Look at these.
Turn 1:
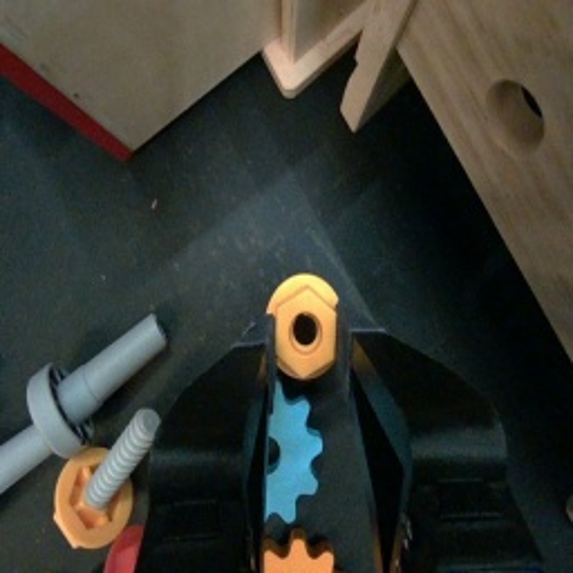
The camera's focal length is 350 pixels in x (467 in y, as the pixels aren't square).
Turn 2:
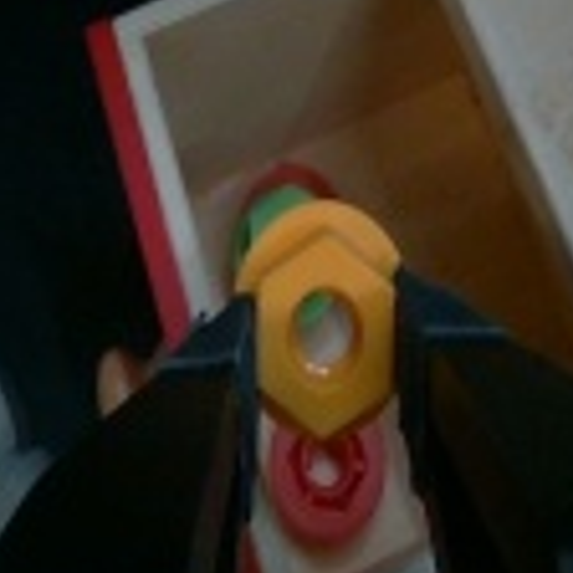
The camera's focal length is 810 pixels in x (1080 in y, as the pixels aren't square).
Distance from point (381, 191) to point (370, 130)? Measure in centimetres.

Estimated: 1.7 cm.

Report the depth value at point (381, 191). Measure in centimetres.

26.7 cm.

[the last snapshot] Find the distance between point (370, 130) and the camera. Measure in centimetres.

Somewhere near 27.1 cm.

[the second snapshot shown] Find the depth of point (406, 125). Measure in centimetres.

Roughly 27.2 cm from the viewpoint.

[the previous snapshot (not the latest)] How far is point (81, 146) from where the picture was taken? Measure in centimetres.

That's 15.3 cm.

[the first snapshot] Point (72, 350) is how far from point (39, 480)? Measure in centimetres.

Just about 4.1 cm.

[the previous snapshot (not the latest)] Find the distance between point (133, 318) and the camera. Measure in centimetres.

Roughly 14.8 cm.

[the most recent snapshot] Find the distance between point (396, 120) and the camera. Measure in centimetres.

Maybe 27.2 cm.

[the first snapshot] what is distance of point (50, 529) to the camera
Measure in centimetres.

I'd say 14.2 cm.

